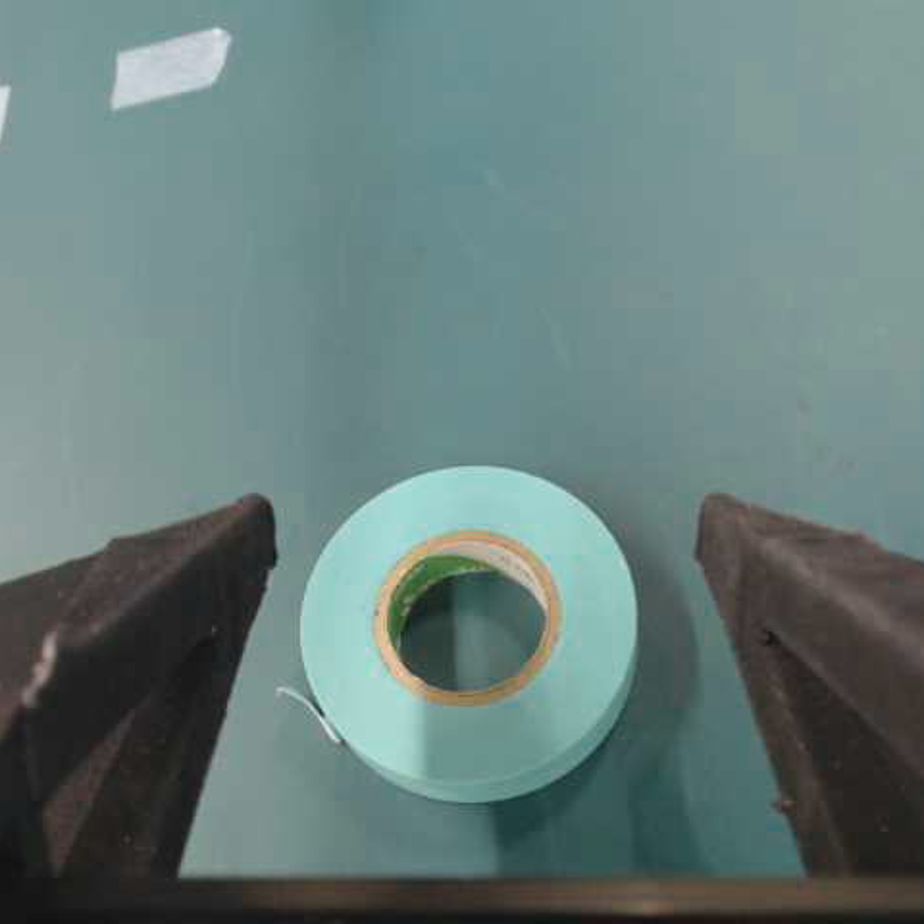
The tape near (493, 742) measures 5.2 cm across.
